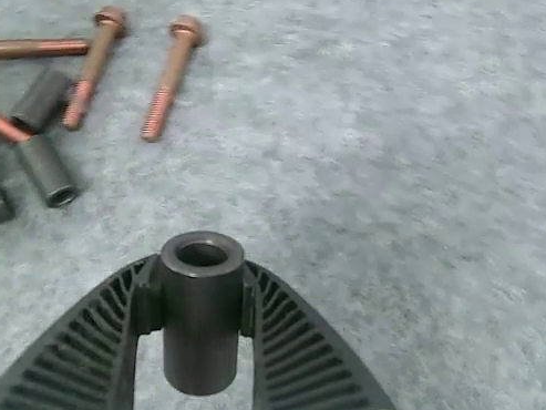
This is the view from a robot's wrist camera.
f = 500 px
1. Measure the width of the dark sleeve at pixel (199, 311) from the image. Round it.
2 centimeters
2. How long is the dark sleeve at pixel (199, 311) in reality? Round it.
4 centimeters
3. Estimate depth: the dark sleeve at pixel (199, 311). Round it.
12 centimeters
